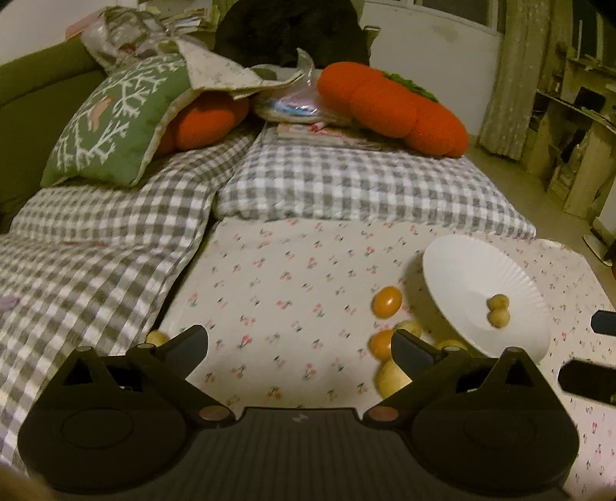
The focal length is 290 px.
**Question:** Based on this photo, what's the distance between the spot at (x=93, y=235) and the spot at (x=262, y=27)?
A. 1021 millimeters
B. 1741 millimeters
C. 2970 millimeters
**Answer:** A

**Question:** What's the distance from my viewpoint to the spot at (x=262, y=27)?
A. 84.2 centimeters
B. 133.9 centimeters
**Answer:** A

